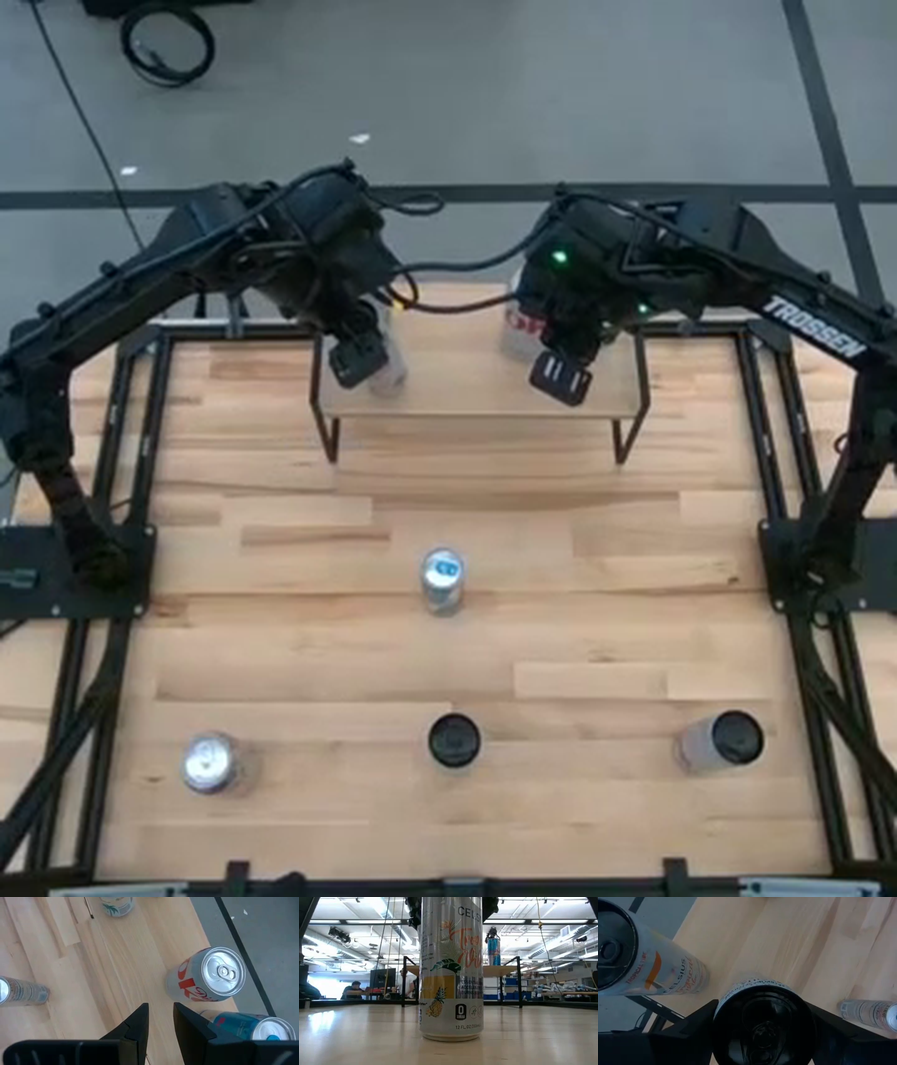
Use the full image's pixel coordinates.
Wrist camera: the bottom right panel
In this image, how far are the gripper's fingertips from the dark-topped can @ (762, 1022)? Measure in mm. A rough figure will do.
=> 33 mm away.
